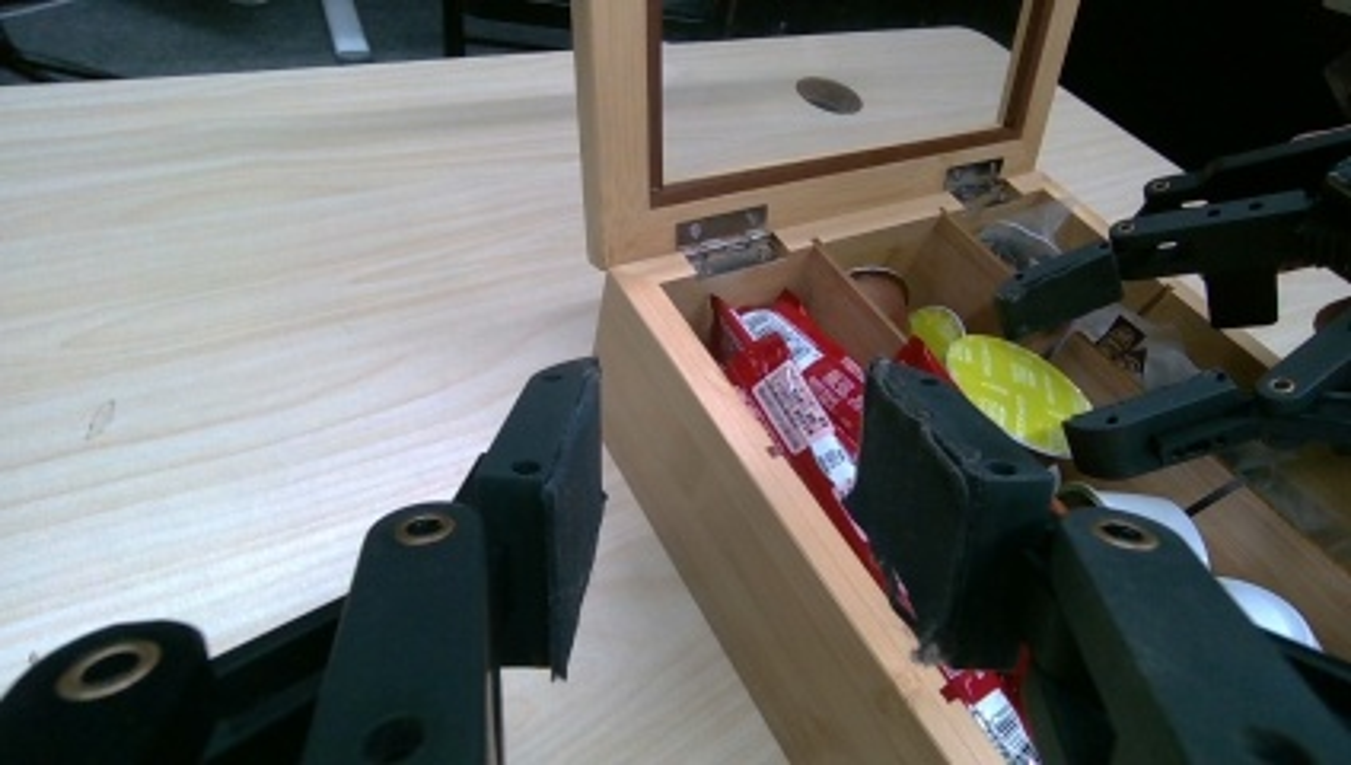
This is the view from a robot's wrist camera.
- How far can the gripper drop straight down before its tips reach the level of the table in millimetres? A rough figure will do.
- about 133 millimeters
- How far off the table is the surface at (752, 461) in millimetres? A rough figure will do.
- about 74 millimeters
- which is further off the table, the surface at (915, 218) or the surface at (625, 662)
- the surface at (915, 218)
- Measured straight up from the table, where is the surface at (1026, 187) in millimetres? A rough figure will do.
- about 73 millimeters
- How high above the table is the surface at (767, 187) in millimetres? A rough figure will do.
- about 87 millimeters
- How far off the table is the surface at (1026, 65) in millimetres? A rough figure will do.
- about 114 millimeters
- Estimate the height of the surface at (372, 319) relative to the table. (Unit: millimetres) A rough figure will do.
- about 0 millimeters
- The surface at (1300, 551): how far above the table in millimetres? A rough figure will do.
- about 70 millimeters
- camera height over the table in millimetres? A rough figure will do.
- about 221 millimeters
